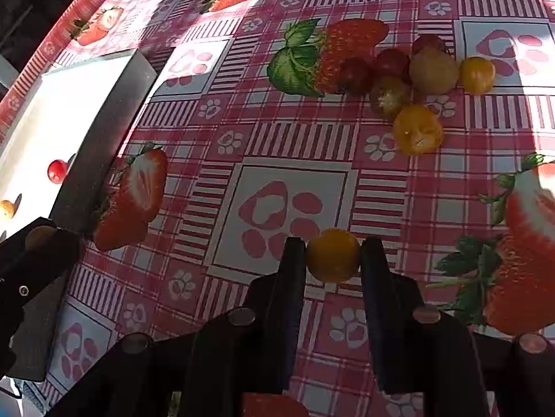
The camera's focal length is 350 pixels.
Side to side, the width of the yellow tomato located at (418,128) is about 0.024 metres.
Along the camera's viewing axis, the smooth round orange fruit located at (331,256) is 0.117 metres out.
